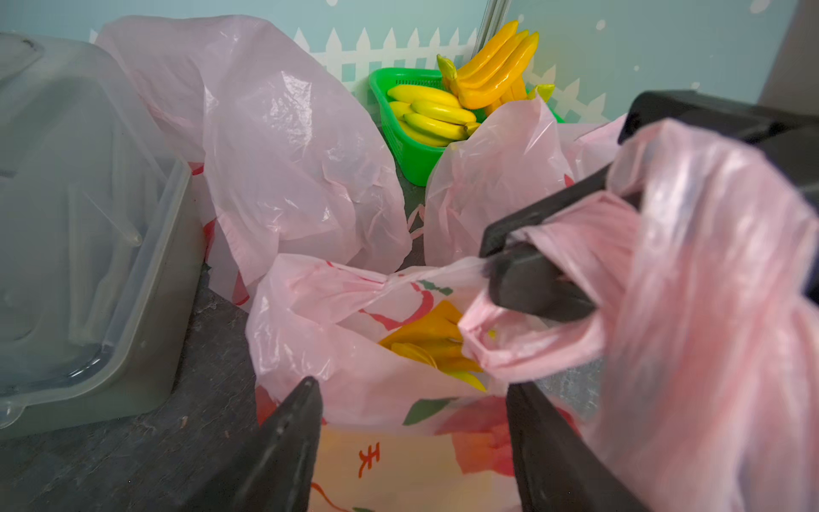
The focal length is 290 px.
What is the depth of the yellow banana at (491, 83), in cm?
60.5
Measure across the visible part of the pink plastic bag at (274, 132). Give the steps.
Actual span ≈ 14.4 cm
Edge pixels: (204, 175), (345, 89)
Apparent span = √((345 - 204)² + (175 - 89)²) = 165 px
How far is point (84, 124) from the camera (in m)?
0.186
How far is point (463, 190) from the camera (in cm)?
34.4
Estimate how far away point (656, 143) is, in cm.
6.2
